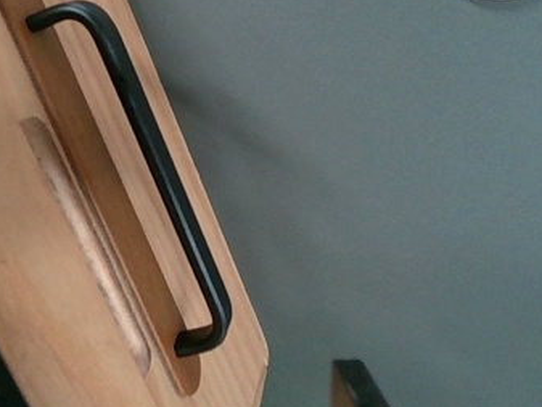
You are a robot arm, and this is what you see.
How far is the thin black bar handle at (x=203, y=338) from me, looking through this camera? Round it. Around 28 cm
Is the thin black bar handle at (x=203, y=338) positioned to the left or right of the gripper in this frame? Right
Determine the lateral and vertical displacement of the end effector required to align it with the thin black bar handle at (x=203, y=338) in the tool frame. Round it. 2 cm to the right, then 5 cm down
